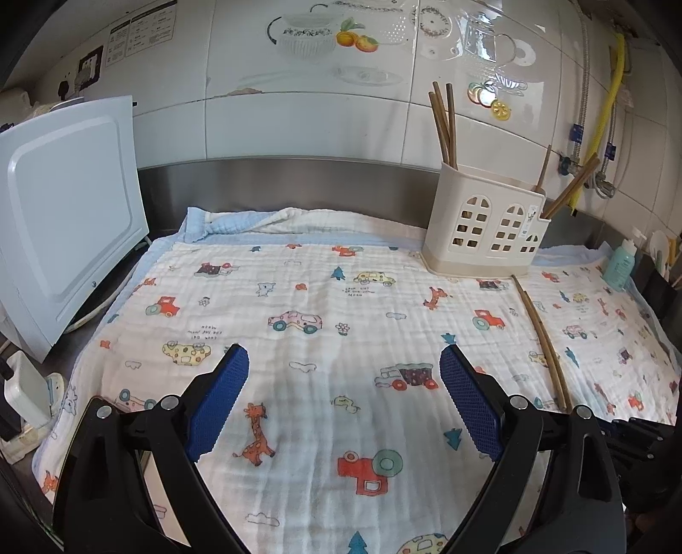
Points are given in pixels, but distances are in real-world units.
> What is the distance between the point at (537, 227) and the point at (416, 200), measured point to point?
The 3D distance between the point at (537, 227) and the point at (416, 200) comes to 20.4 centimetres.
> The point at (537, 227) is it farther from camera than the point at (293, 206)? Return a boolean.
false
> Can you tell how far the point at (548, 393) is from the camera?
The distance between the camera and the point at (548, 393) comes out to 18.4 centimetres.
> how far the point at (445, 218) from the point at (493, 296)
The straight-line distance between the point at (445, 218) and the point at (493, 296) is 12.4 centimetres.
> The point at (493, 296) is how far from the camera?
From the lens, the point at (493, 296) is about 31.1 centimetres away.
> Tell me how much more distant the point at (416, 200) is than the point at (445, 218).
Depth-wise, the point at (416, 200) exceeds the point at (445, 218) by 11.1 centimetres.
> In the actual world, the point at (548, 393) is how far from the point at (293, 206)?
Between the point at (548, 393) and the point at (293, 206), the distance is 43.1 centimetres.
